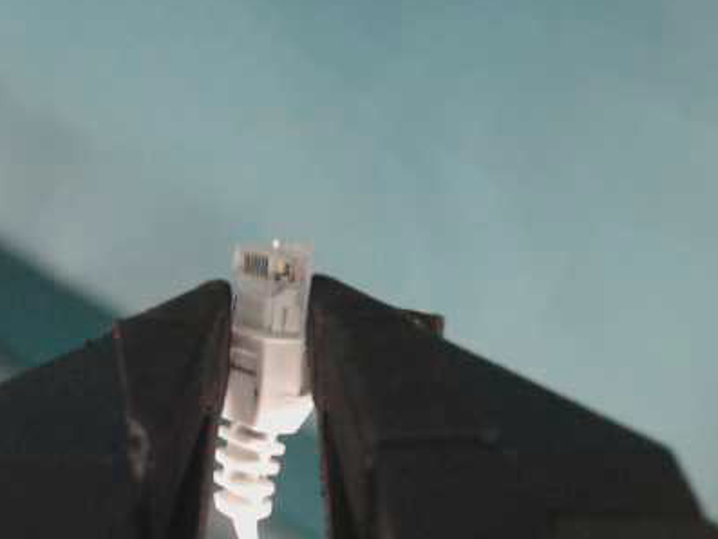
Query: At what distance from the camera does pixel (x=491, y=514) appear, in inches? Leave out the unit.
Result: 3.2
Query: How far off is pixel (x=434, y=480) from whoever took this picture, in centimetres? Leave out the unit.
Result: 8.5
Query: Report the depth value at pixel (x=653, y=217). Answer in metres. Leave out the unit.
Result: 0.216
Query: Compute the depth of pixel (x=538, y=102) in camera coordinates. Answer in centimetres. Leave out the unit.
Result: 21.3
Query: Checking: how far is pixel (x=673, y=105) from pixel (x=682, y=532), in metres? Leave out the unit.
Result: 0.145
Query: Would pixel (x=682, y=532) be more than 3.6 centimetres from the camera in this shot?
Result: yes
